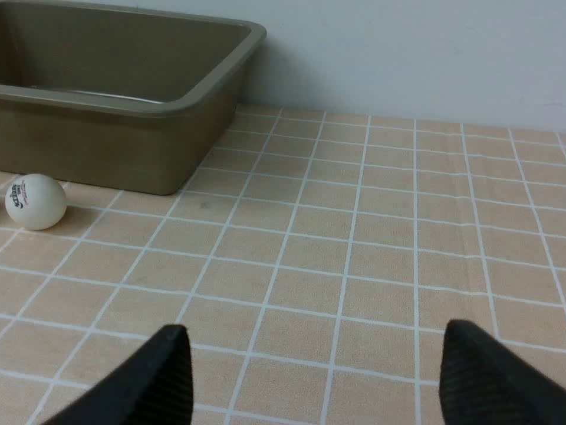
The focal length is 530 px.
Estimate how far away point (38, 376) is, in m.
0.287
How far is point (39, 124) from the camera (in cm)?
39.9
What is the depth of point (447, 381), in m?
0.113
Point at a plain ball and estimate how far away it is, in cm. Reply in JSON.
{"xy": [36, 195], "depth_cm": 37.3}
